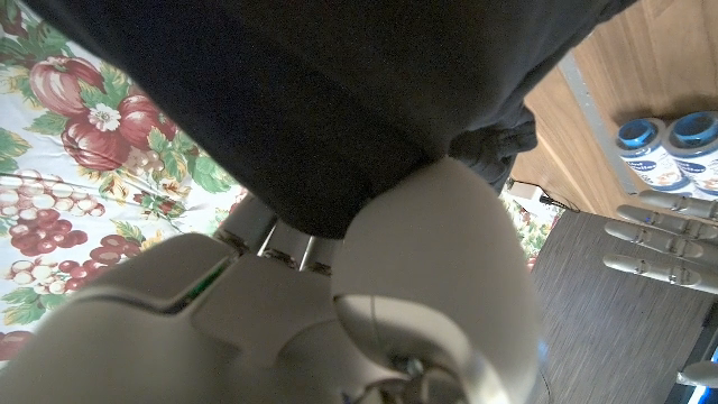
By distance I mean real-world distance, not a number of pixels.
Q: Kindly provide the distance between the spot at pixel (555,363) and the spot at pixel (62,90). Reply in plain English.
A: Approximately 2291 millimeters.
Q: From where the camera stands, is the spot at pixel (62,90) or the spot at pixel (637,297) closer? Reply in plain English.
A: The spot at pixel (62,90), I think.
Q: How much is the distance from the spot at pixel (599,43) to the spot at pixel (93,208)? Reply in plain English.
A: I'd say 666 millimeters.
Q: Depth of the spot at pixel (607,200) from the viewer? Reply in plain English.
A: That's 613 millimeters.
Q: How far does the spot at pixel (599,43) lie from the point of view of this shot? Reply in plain English.
A: Looks like 275 millimeters.
Q: As seen in the photo, which lies farther from the camera: the spot at pixel (131,119) or the spot at pixel (555,363)? Reply in plain English.
A: The spot at pixel (555,363), I'd say.
Q: Where along the depth axis is the spot at pixel (93,208), counting from the camera? Reply in plain English.
A: It's about 352 millimeters away.
Q: Could you work out the distance between the spot at pixel (607,200) and the spot at pixel (131,119)? Reply in plain English.
A: Approximately 980 millimeters.
